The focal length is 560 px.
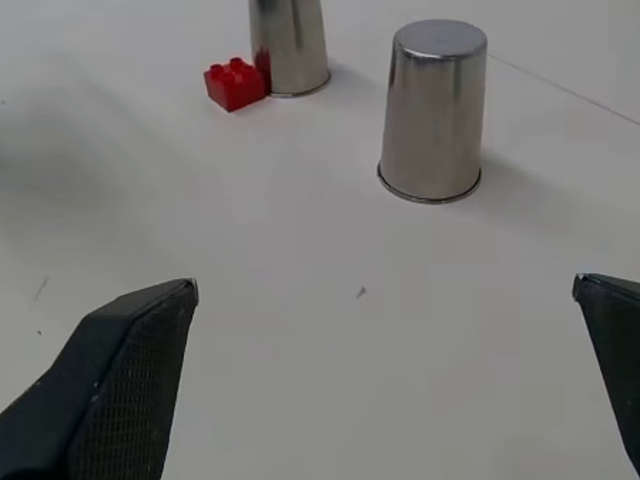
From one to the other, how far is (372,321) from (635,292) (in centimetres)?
15.4

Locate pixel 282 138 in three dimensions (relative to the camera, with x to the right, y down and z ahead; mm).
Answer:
(-23, -62, 346)

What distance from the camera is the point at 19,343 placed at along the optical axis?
23.8 cm

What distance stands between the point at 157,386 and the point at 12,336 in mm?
194

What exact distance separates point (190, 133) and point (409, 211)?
0.155 m

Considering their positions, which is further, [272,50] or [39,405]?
[272,50]

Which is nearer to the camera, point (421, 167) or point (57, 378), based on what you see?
point (57, 378)

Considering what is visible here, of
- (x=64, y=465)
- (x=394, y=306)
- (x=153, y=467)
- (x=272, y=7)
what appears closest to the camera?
(x=64, y=465)

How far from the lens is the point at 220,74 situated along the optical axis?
1.208 ft

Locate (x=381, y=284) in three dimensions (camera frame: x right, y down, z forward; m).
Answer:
(0.027, 0.020, 0.250)

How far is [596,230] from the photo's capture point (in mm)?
269

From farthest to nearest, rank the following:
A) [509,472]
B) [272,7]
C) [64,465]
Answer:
[272,7] → [509,472] → [64,465]

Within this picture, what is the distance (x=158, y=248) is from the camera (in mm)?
276

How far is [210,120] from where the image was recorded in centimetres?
36.7

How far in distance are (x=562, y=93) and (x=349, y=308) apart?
23.1 cm

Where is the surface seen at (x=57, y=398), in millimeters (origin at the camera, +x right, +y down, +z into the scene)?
(-29, 18, 63)

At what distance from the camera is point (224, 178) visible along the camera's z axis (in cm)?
31.8

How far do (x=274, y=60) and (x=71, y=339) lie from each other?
1.065ft

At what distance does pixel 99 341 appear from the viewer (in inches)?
2.82

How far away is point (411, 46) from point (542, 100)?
0.149 m

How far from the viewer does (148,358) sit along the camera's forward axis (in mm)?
78

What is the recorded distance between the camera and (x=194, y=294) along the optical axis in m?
0.107
